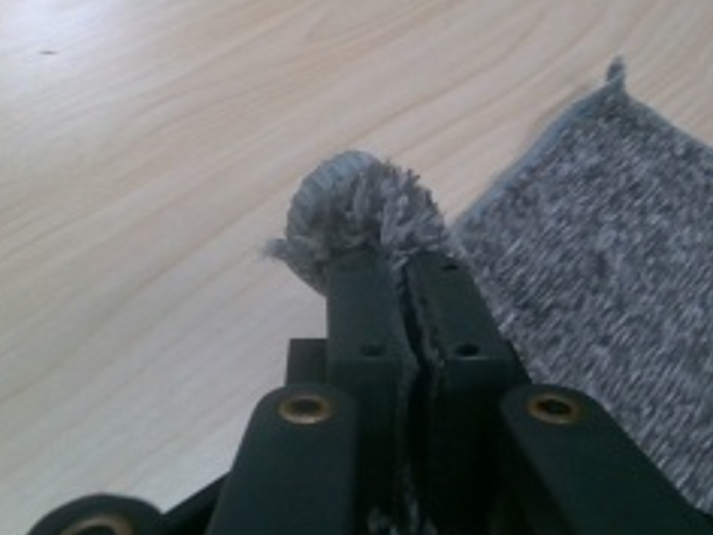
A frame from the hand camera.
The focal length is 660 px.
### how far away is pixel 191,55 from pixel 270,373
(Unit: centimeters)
13.1 cm

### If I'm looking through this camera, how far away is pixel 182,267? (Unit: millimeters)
200 mm

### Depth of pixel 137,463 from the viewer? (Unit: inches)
6.6 in

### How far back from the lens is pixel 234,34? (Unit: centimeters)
25.6 cm

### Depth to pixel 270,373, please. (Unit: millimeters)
188 mm

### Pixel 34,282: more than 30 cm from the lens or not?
No

